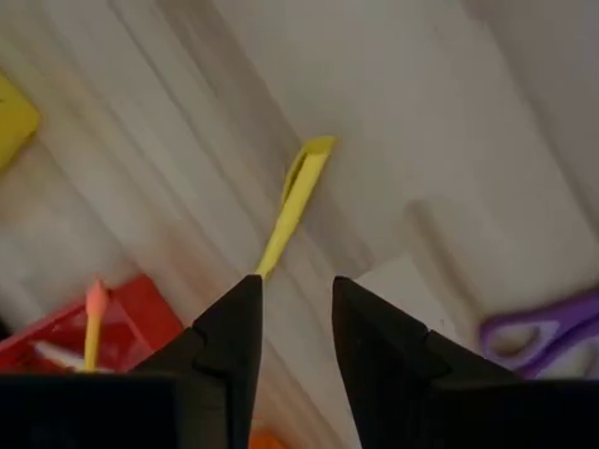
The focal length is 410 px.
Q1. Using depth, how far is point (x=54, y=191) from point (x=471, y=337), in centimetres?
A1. Measured in 3D, the distance from point (x=54, y=191) to point (x=471, y=337) is 29.5 cm.

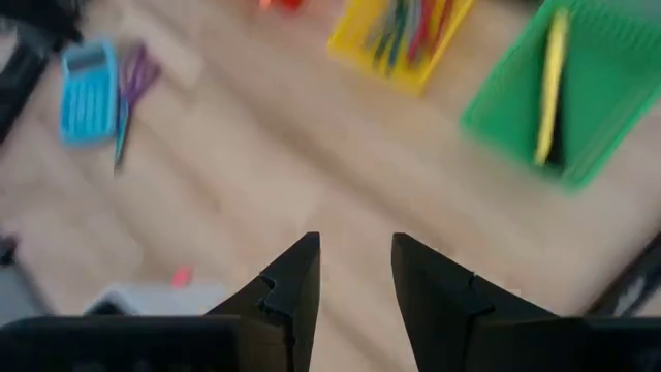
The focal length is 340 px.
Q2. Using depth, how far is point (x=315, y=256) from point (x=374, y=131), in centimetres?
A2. Measured in 3D, the distance from point (x=315, y=256) to point (x=374, y=131) is 31.6 cm.

